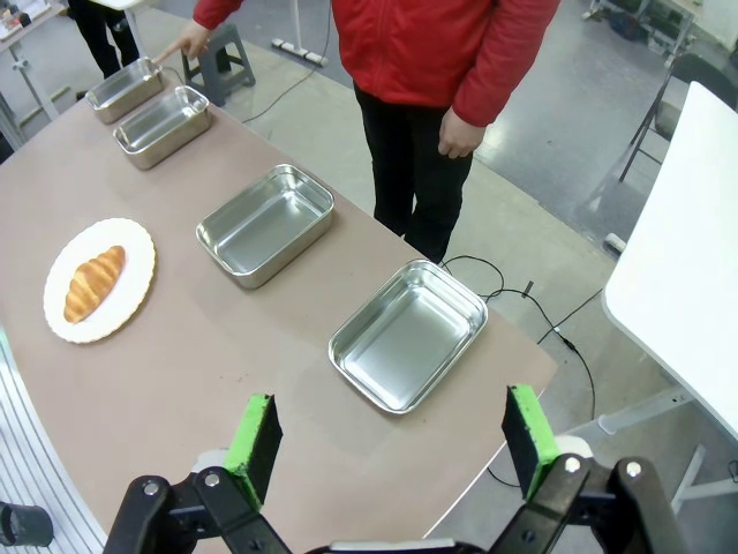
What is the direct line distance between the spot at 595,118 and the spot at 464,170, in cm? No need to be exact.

177

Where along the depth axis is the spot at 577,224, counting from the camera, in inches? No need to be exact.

70

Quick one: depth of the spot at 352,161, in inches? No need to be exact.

76

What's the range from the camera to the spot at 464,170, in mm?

1062

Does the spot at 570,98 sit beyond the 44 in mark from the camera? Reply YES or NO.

YES

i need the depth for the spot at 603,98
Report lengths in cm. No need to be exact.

231

